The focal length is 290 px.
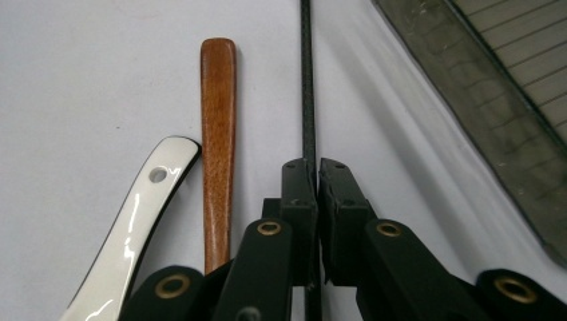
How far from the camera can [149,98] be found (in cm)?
12.7

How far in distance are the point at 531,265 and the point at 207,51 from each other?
153mm

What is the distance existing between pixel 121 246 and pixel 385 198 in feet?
0.313

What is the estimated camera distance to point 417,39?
0.120 meters

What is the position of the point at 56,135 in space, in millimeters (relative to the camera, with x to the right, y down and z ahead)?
(-96, -10, 122)

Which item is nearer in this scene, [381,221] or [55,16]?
[381,221]

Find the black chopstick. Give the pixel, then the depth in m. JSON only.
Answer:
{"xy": [308, 80], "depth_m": 0.127}

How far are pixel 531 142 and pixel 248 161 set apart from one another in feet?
0.320

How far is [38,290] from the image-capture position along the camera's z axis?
103mm

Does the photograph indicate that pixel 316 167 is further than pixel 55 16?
No

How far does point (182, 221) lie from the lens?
112mm

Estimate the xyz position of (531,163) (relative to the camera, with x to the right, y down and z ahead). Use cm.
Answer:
(8.3, 0.1, 9.6)

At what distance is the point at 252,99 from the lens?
0.126m

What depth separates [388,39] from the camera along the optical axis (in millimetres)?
134

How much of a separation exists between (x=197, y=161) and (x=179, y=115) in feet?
0.073

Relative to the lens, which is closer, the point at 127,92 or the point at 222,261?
the point at 222,261

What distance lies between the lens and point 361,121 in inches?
4.78

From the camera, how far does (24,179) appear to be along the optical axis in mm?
116
